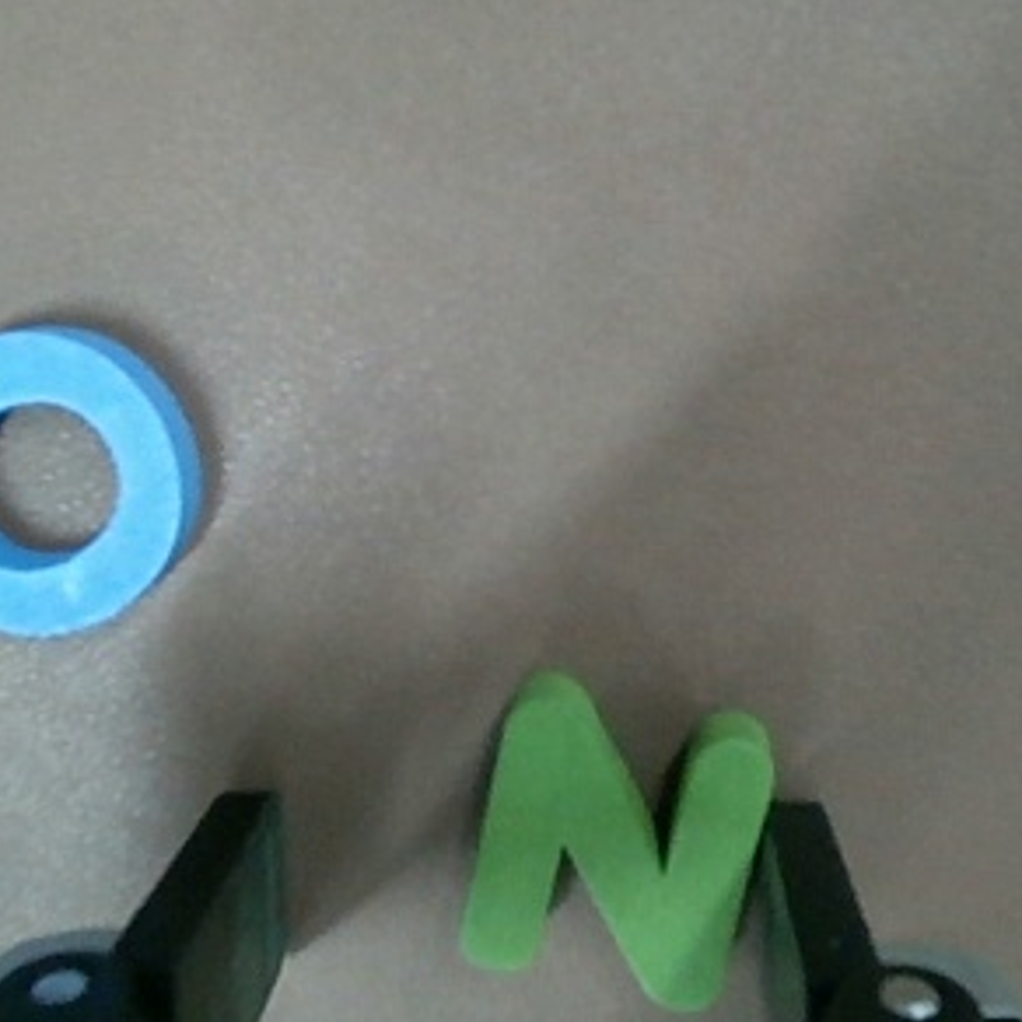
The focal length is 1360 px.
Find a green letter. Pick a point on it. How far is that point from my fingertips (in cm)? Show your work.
Where the fingertips would meet: pixel (513, 905), depth ~ 16.4 cm
Green letter: pixel (561, 799), depth ~ 14.5 cm
Forward = object depth - fingertip depth = 14.5 - 16.4 = -1.9 cm
Right of the fingertips ~ 0.6 cm
Down from the fingertips ~ -1.9 cm
Straight-line distance = sqrt(forward**2 + right**2 + down**2) = sqrt((-1.9)**2 + 0.6**2 + (-1.9)**2) = 2.8 cm
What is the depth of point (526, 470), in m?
0.147
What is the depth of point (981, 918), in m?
0.153
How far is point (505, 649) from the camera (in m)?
0.150
